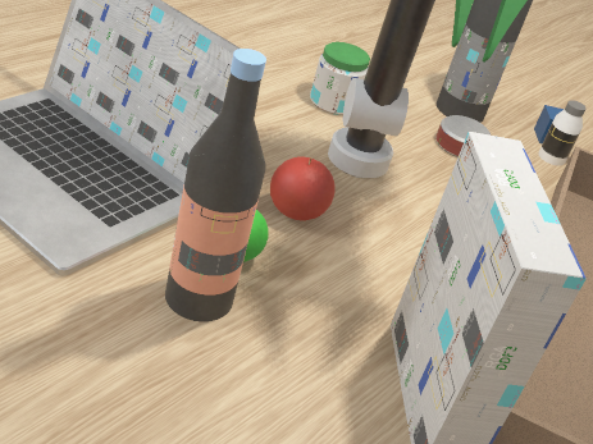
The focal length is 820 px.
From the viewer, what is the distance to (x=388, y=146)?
47.17 inches

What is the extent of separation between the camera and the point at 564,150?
132.4 centimetres

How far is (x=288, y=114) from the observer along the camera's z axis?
1.28m

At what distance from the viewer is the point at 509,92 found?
60.12 inches

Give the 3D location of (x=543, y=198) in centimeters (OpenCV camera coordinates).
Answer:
(21.8, -2.0, 71.7)

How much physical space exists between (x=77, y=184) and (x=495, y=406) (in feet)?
1.84

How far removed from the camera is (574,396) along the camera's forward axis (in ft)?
3.01

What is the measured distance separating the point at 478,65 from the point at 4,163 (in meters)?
0.75

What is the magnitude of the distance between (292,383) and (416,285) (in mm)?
166

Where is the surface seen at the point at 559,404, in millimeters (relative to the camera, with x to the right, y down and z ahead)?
(289, 202, 902)

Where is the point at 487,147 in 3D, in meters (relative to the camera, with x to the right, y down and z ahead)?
(0.180, -0.070, 0.768)

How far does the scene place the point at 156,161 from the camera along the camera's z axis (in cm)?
106.0

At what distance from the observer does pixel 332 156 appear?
46.66 inches

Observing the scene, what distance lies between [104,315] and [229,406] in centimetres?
16.9

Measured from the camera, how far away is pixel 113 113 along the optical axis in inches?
42.97

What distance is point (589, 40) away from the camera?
185.4 cm
